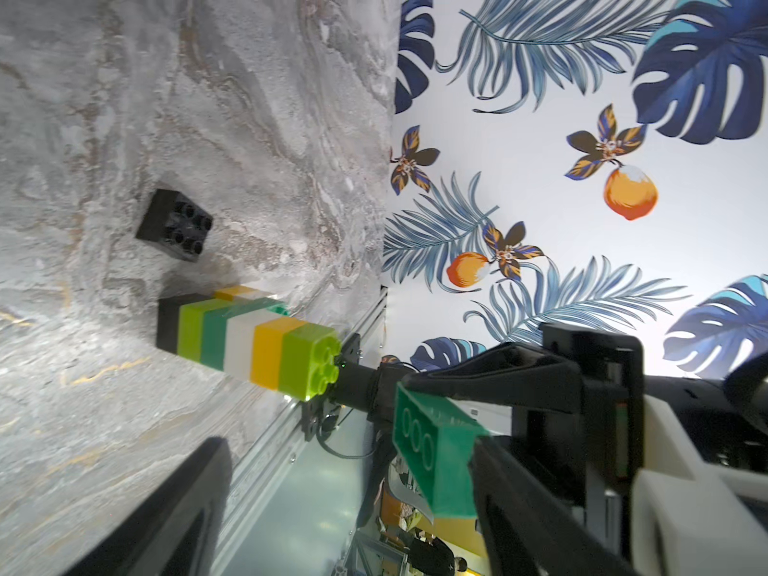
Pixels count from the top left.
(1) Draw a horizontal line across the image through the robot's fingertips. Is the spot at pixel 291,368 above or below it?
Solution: above
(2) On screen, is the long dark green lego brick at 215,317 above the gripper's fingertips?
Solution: yes
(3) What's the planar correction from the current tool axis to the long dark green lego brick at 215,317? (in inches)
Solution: left: 3.2; down: 0.9
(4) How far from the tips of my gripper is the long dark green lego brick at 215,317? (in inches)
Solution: 5.2
